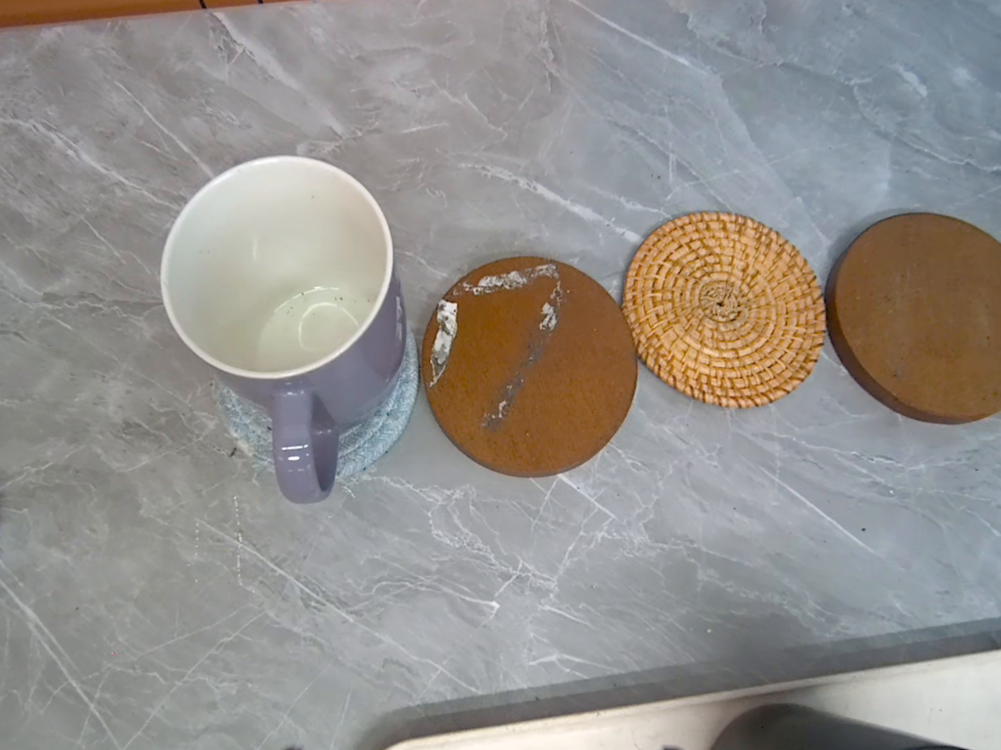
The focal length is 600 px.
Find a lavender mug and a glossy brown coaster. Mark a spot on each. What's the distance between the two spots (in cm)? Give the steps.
Lavender mug: at (279, 258), depth: about 28.0 cm
Glossy brown coaster: at (524, 347), depth: about 30.5 cm
Difference in the image plane: about 12.0 cm
Depth difference = 30.5 - 28.0 = 2.5 cm
Total distance = sqrt(difference in the image plane^2 + depth difference^2) = sqrt(12.0^2 + 2.5^2) = 12.3 cm
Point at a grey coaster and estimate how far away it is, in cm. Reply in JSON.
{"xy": [363, 440], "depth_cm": 29.7}
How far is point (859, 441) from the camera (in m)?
0.306
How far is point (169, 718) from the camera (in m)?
0.269
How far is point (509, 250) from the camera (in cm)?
33.3
